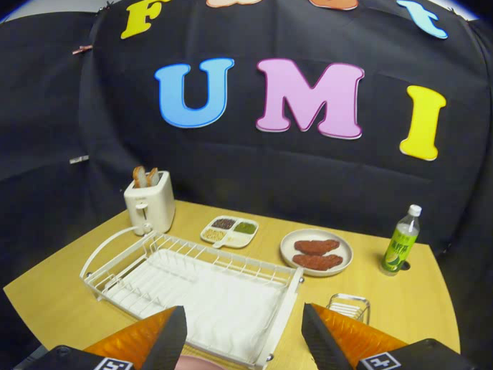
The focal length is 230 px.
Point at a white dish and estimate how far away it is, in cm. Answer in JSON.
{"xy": [291, 259], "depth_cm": 58.4}
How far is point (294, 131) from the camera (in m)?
0.71
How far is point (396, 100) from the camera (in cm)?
55.1
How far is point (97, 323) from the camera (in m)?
0.36
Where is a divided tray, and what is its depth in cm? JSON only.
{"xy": [229, 231], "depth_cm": 69.4}
